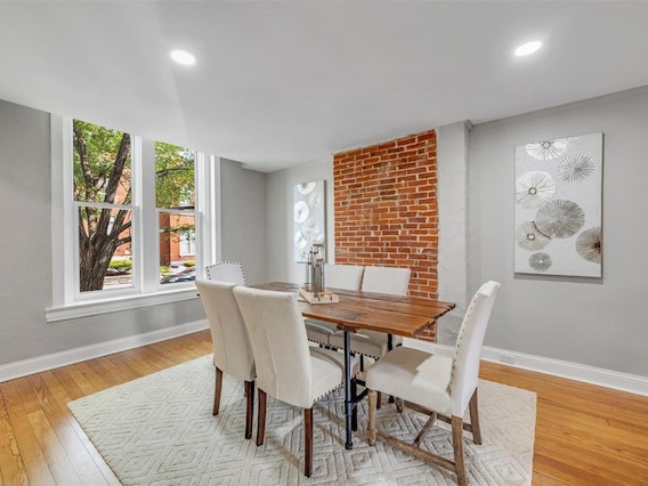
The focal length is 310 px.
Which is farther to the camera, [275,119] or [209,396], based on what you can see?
[275,119]

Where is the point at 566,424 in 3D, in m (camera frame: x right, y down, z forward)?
(1.55, 1.16, 1.96)

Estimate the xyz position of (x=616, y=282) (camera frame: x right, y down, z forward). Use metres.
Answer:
(2.30, 0.31, 2.40)

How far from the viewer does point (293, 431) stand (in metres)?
1.94

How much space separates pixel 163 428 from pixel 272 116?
2527 millimetres

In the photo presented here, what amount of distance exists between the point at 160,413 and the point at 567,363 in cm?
323

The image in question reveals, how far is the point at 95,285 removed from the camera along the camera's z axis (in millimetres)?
3344

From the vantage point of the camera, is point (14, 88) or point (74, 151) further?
point (74, 151)

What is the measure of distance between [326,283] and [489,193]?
1807 millimetres

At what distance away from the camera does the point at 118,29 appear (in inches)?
64.4

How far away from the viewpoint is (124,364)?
9.82 feet

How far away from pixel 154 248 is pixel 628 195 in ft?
15.2

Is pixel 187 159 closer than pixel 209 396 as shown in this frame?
No

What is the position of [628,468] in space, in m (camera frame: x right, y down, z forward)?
(1.59, 1.18, 1.60)

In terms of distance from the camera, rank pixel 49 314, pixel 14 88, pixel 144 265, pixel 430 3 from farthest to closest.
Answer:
pixel 144 265, pixel 49 314, pixel 14 88, pixel 430 3

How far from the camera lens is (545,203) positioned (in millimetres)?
2647

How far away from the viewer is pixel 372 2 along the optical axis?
1458 millimetres

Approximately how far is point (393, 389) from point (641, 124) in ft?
8.91

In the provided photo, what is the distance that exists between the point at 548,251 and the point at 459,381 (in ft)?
6.11

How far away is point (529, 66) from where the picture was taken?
2.00m

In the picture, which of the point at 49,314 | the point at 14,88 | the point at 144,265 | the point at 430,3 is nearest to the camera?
the point at 430,3

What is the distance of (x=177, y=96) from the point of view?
2.38 meters

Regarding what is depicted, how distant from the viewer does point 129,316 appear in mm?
3435
